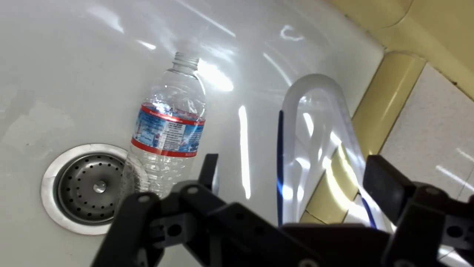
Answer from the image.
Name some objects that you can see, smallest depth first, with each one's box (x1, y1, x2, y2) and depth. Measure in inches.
clear plastic bottle: [119, 52, 206, 202]; 10.4 in
metal sink strainer: [41, 144, 127, 235]; 12.7 in

